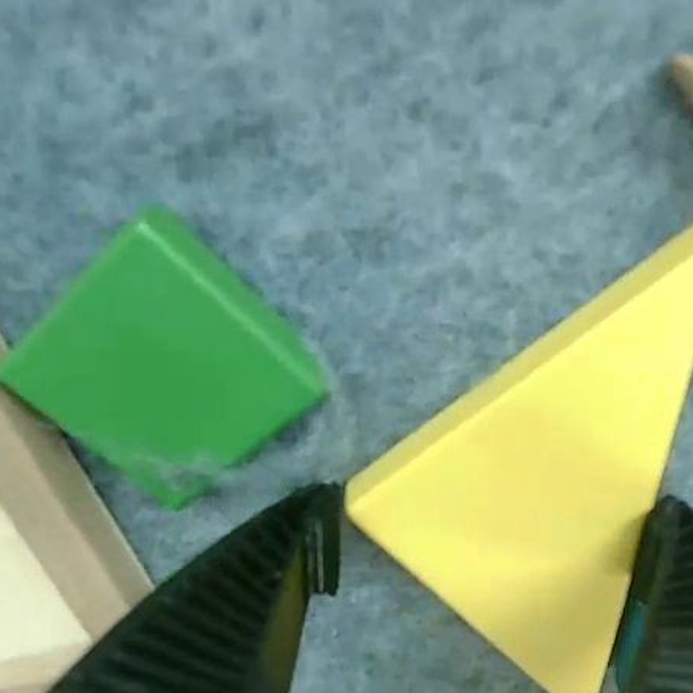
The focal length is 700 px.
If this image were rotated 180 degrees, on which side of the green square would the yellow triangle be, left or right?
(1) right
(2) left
(2) left
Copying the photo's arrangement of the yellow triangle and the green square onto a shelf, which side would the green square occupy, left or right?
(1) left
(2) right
(1) left
